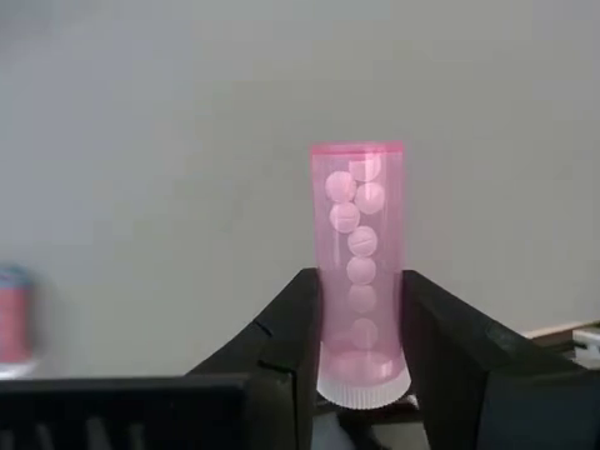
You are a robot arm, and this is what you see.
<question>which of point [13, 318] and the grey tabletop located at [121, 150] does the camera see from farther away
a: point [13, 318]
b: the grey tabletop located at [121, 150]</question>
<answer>a</answer>
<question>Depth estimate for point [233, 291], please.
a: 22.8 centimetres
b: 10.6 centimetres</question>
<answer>a</answer>
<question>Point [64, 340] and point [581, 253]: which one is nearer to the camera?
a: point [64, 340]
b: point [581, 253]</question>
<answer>b</answer>
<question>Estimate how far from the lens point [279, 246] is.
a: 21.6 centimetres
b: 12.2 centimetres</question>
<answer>a</answer>
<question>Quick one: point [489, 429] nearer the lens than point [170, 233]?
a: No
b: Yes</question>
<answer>b</answer>
